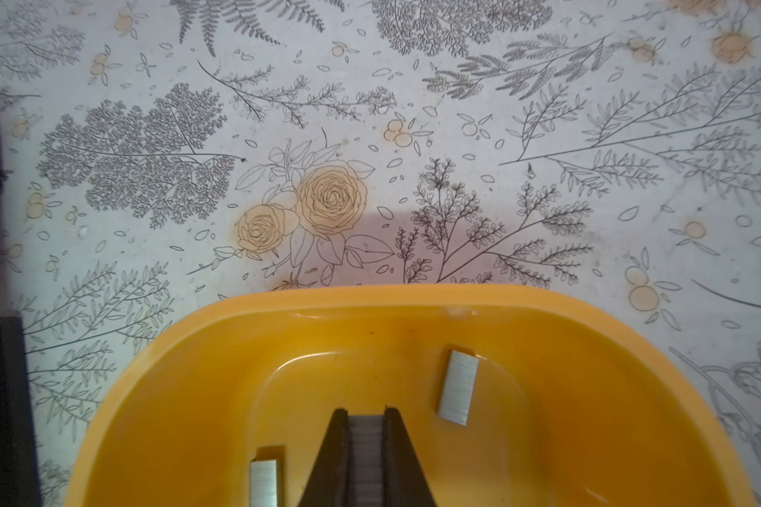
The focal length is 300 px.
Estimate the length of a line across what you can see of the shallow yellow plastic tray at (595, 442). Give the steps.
True span ≈ 15.2 cm
Opposite edges: (100, 407), (707, 407)
Span in the image = 707 - 100 = 607 px
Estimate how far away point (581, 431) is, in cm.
10.9
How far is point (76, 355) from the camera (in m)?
0.154
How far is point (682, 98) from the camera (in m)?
0.159
